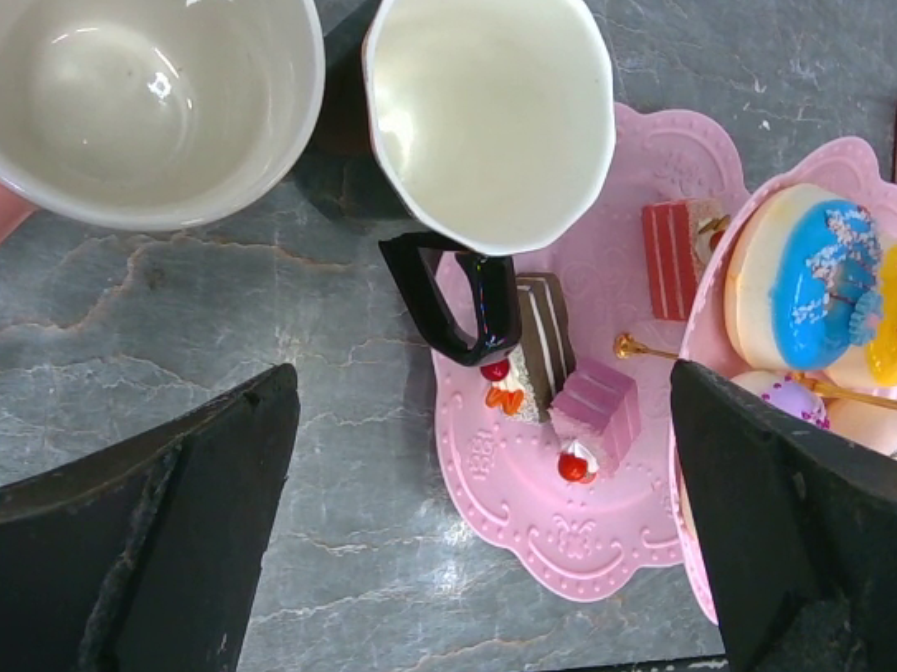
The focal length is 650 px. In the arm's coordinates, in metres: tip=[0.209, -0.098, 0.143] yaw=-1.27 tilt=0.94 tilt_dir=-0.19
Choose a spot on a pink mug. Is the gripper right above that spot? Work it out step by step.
Pink mug: pixel (137, 42)
Where the gripper would land: (299, 327)
Error right in the picture ~ -0.057 m
Error up in the picture ~ 0.101 m
Picture right, in the arm's axes = (cos(yaw), sin(yaw)) = (cos(-1.27), sin(-1.27)) = (0.296, -0.955)
Picture up, in the arm's axes = (-sin(yaw), cos(yaw)) = (0.955, 0.296)
Move = error right * picture right + error up * picture up = -0.057 * (0.296, -0.955) + 0.101 * (0.955, 0.296) = (0.080, 0.084) m
Goal = tip + move = (0.209, -0.098) + (0.080, 0.084) = (0.289, -0.014) m
Length of the move = sqrt(0.080**2 + 0.084**2) = 0.116 m
Lined up (within 0.02 m)? 0.116 >= 0.02, so no
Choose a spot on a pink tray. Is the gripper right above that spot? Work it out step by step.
Pink tray: pixel (582, 537)
Where the gripper would land: (299, 327)
Error right in the picture ~ 0.147 m
Error up in the picture ~ -0.122 m
Picture right, in the arm's axes = (cos(yaw), sin(yaw)) = (cos(-1.27), sin(-1.27)) = (0.296, -0.955)
Picture up, in the arm's axes = (-sin(yaw), cos(yaw)) = (0.955, 0.296)
Move = error right * picture right + error up * picture up = 0.147 * (0.296, -0.955) + (-0.122) * (0.955, 0.296) = (-0.073, -0.176) m
Goal = tip + move = (0.209, -0.098) + (-0.073, -0.176) = (0.136, -0.274) m
Length of the move = sqrt((-0.073)**2 + (-0.176)**2) = 0.191 m
Lined up (within 0.02 m)? 0.191 >= 0.02, so no
